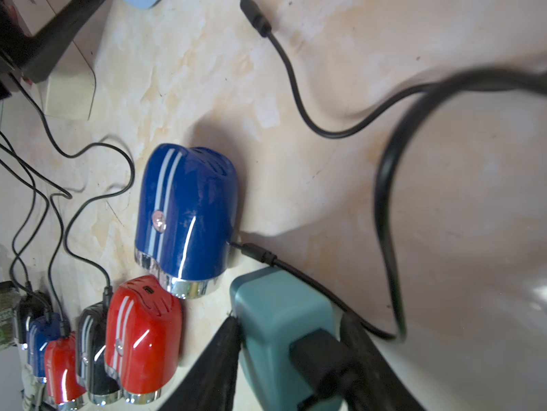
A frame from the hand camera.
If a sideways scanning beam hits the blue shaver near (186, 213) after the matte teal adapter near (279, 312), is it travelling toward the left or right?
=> left
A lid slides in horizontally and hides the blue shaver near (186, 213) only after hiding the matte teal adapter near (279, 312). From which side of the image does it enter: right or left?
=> right
